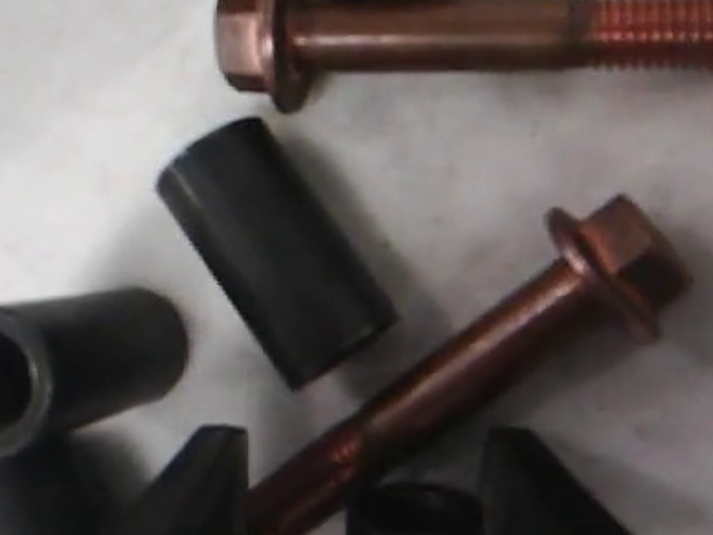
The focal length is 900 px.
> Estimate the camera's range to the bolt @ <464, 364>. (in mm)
111 mm
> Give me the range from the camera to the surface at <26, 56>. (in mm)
134 mm
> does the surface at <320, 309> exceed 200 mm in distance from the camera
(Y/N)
N
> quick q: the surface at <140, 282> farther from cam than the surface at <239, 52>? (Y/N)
Y
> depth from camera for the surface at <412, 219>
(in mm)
120 mm
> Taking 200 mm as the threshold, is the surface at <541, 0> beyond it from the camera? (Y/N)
N
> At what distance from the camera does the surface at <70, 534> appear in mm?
120 mm
